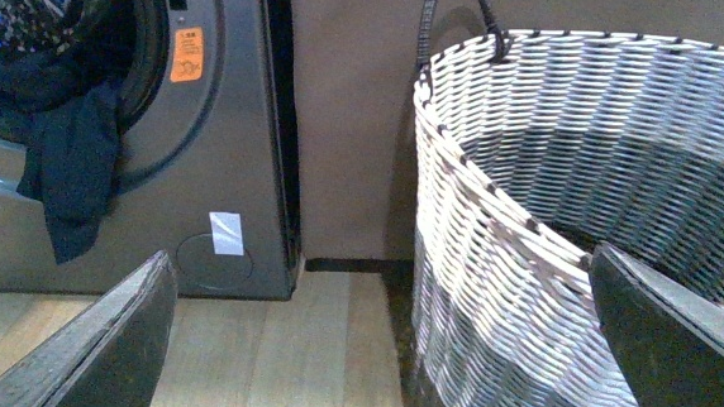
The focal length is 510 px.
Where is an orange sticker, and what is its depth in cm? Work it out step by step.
Pixel: (186, 65)
Edge pixels: (187, 29), (187, 80)
Size in the image = 80 − 29 = 51 px
Real size ≈ 5.7 cm
Depth = focal length × real size ÷ size in the image = 510 × 5.7 ÷ 51 = 57.0 cm
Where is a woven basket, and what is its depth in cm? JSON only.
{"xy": [595, 137], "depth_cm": 59.7}
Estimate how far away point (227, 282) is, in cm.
74.6
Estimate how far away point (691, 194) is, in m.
0.596
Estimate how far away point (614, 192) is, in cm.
63.7
